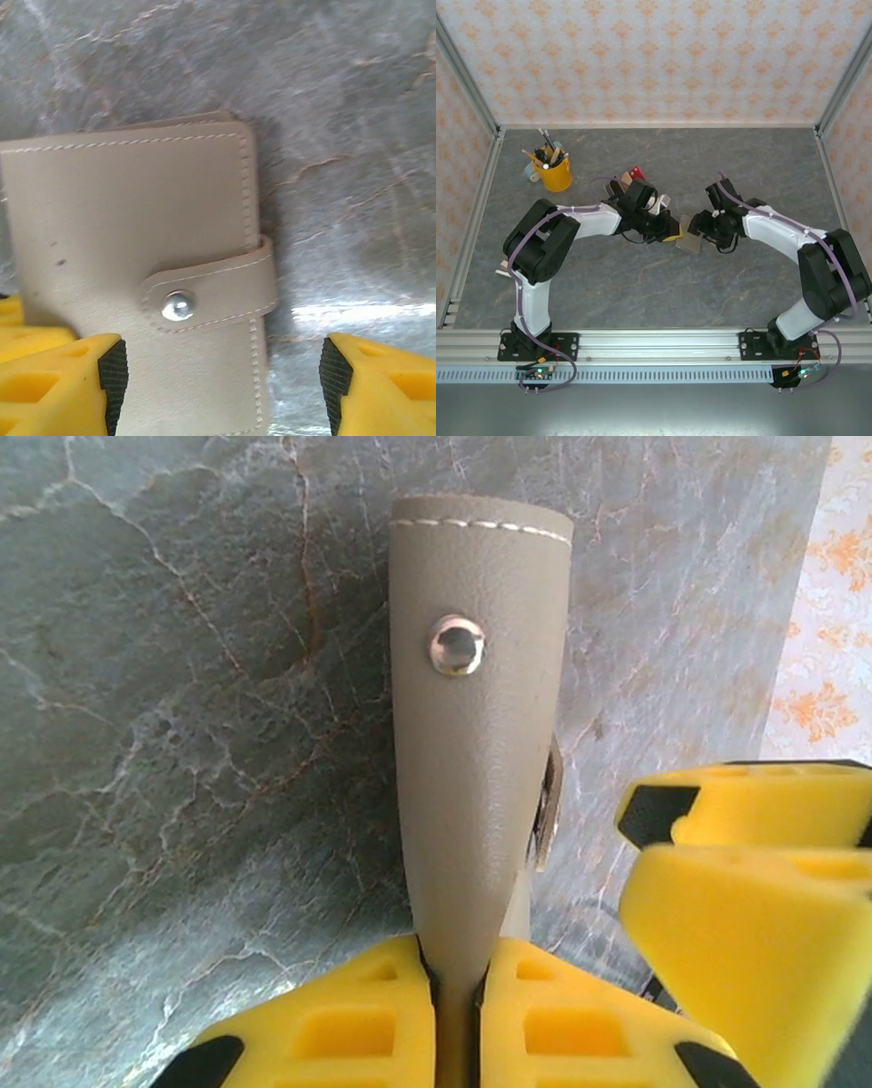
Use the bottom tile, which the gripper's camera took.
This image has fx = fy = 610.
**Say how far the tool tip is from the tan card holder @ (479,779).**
Roughly 39 millimetres.

